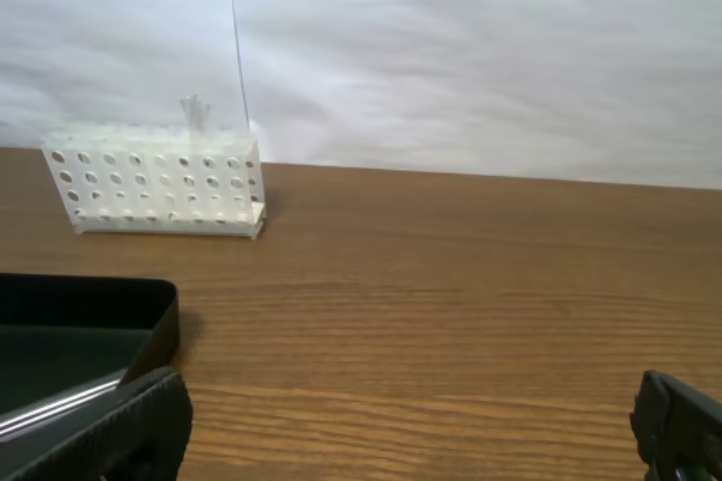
1. Would the white perforated plastic rack at 148,177 be right of centre in a horizontally flipped copy of this image?
yes
2. If we cropped this photo down to only its left half, would the white perforated plastic rack at 148,177 still be in it?
yes
3. After a top-bottom mirror of this image, would the part of the black tray at 66,335 sit in the left or right half?
left
